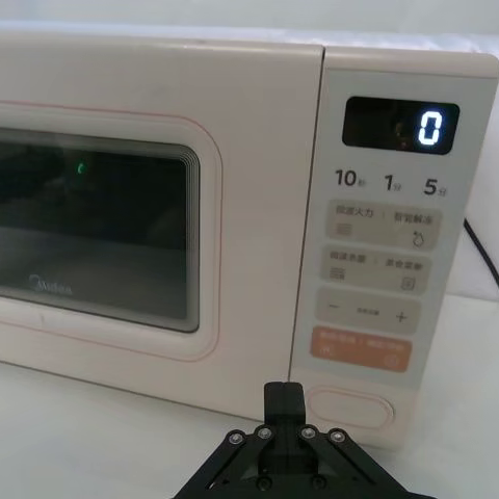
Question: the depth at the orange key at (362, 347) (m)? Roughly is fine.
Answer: Approximately 0.25 m.

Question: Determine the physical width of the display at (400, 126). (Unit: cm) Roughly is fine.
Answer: Approximately 2 cm.

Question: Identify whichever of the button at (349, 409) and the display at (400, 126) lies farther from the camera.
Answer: The button, I'd say.

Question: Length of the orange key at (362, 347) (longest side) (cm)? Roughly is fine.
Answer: My estimate is 6 cm.

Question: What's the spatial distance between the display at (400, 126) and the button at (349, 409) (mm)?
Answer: It's about 176 mm.

